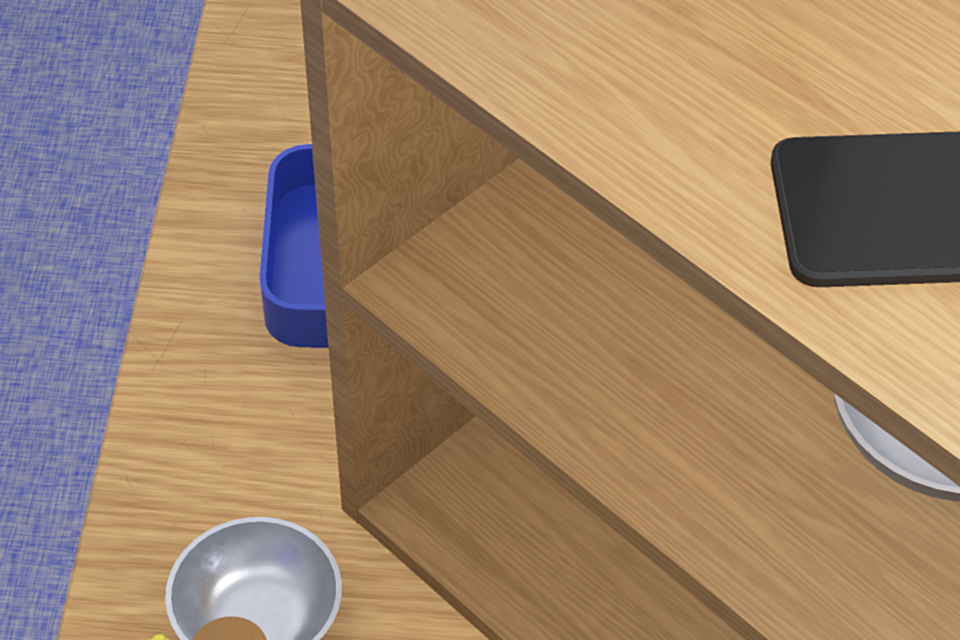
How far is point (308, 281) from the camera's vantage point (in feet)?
4.326

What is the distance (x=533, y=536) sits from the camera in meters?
1.192

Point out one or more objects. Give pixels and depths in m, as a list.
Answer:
- bowl (256, 580): 1.185 m

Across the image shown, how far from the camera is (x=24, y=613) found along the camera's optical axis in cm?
191.1

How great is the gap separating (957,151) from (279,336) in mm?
561

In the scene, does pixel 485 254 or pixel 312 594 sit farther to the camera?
pixel 312 594

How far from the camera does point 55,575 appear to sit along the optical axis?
1.936 meters

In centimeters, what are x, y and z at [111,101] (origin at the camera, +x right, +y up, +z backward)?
(-39.8, 23.6, -230.3)

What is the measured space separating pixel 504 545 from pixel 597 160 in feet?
1.329

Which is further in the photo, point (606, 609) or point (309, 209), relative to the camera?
point (309, 209)

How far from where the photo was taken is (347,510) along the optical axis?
47.75 inches

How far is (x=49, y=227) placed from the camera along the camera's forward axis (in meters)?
2.192

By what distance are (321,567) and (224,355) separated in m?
0.175

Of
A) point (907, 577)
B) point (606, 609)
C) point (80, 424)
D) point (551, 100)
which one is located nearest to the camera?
point (551, 100)

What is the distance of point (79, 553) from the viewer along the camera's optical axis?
120.0 centimetres

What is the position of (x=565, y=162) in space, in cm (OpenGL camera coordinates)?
(3.3, 6.1, -83.0)

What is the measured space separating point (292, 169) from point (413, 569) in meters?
0.296

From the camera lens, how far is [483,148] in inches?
42.02
